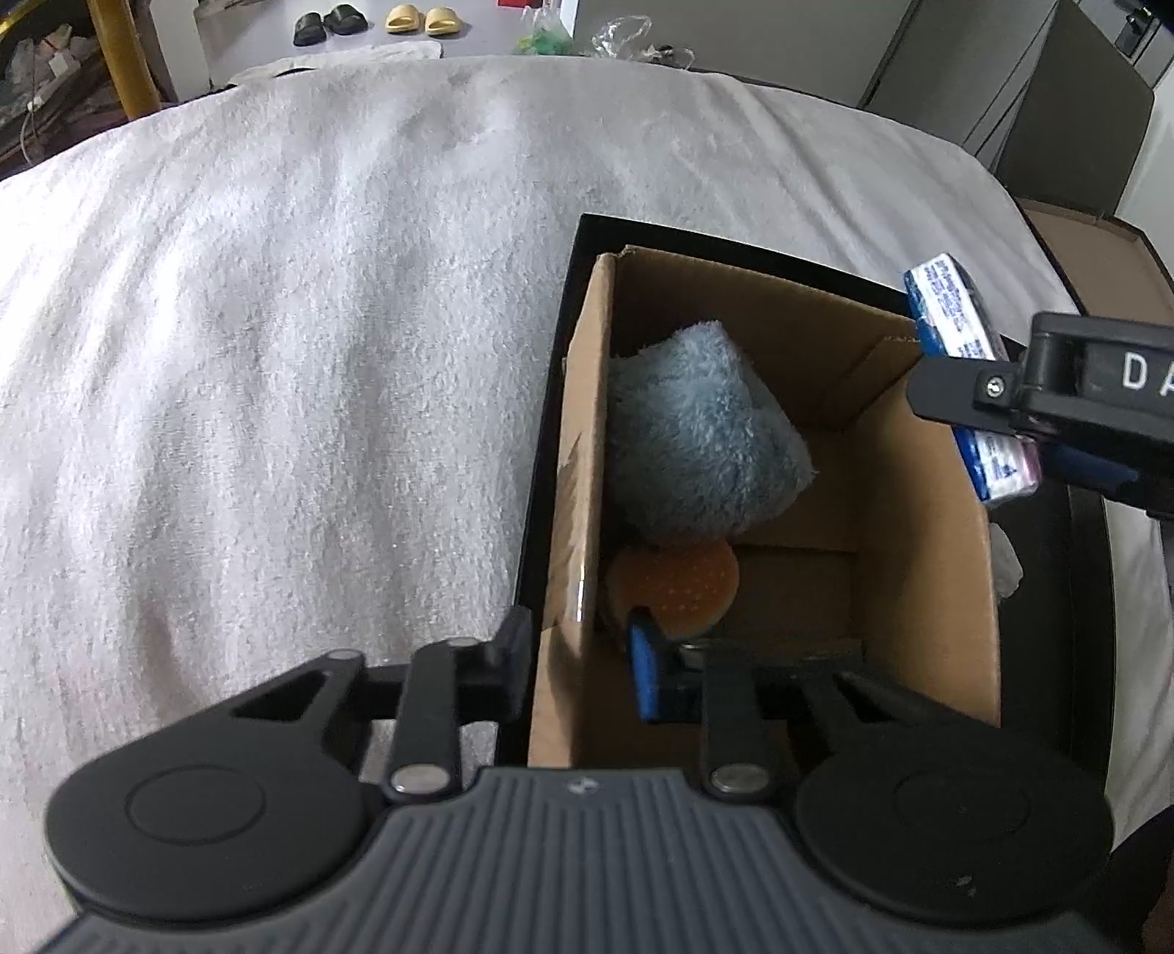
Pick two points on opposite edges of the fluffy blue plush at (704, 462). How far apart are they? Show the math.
Real span ≈ 6.6 cm
Edge pixels: (654, 345), (735, 534)
Span in the image = √((735 − 654)² + (534 − 345)²) = 206 px
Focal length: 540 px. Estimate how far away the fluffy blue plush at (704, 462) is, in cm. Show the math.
Depth = focal length × real span ÷ span in the image = 540 × 6.6 ÷ 206 = 17.3 cm
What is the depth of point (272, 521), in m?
0.218
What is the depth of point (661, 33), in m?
1.002
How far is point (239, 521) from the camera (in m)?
0.216
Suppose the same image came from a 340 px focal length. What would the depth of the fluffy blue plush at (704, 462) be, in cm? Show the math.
Depth = focal length × real span ÷ span in the image = 340 × 6.6 ÷ 206 = 10.9 cm
